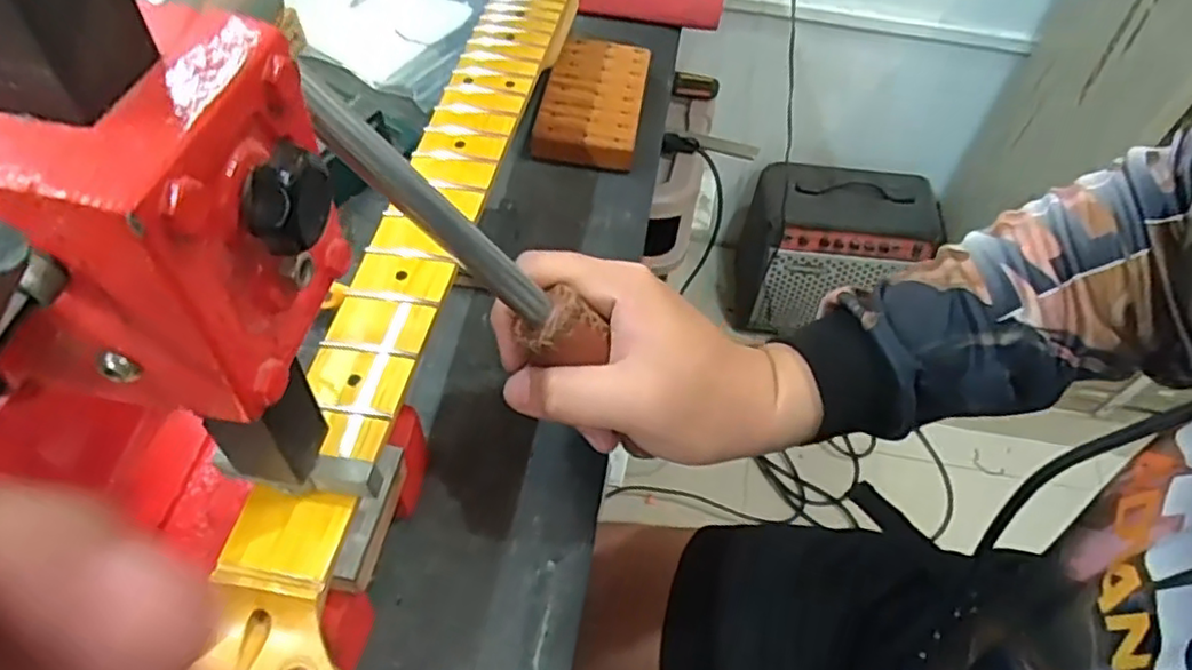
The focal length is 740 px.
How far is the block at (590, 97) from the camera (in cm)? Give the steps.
Edge pixels: (601, 39), (579, 166)
Actual span ≈ 9.6 cm
Span in the image = sqrt((601 - 579)^2 + (166 - 39)^2) = 129 px
Distance = focal length * actual span / span in the image = 740 * 9.6 / 129 = 55.1 cm
